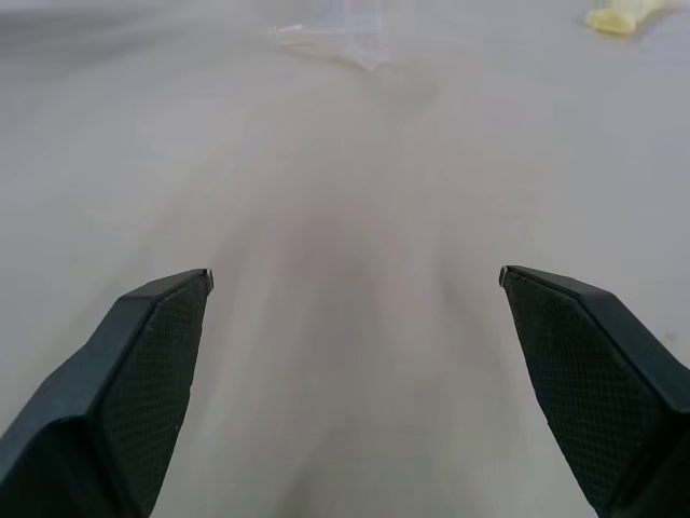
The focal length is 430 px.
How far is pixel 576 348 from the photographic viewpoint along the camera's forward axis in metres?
0.07

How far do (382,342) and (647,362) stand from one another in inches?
3.52

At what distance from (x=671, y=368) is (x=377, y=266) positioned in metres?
0.12

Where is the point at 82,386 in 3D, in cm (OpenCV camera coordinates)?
(-3.5, 1.7, 5.7)

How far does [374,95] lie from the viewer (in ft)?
0.92

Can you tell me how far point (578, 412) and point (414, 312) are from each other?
84mm

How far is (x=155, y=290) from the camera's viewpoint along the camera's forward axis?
0.257 ft

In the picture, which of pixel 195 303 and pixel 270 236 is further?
pixel 270 236

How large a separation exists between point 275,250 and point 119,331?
0.11 meters

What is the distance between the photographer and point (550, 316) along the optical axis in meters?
0.08

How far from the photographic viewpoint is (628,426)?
0.06 meters

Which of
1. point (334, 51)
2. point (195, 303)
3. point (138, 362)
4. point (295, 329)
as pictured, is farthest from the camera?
point (334, 51)

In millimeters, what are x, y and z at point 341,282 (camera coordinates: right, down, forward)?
(1, 9, 164)

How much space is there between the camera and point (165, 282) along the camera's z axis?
86 millimetres

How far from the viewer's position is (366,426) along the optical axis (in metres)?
0.12

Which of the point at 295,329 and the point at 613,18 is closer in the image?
the point at 295,329

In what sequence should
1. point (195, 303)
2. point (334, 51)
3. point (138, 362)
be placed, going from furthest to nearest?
point (334, 51)
point (195, 303)
point (138, 362)

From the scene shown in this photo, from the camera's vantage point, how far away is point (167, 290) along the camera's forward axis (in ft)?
0.26

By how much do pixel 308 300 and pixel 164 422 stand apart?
0.285 ft

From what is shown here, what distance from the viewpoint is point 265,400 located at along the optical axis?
12.3 cm

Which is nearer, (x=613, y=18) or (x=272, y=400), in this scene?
(x=272, y=400)

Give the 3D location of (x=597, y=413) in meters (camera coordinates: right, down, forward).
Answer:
(0.041, 0.025, 0.067)

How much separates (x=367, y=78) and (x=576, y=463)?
0.28 m
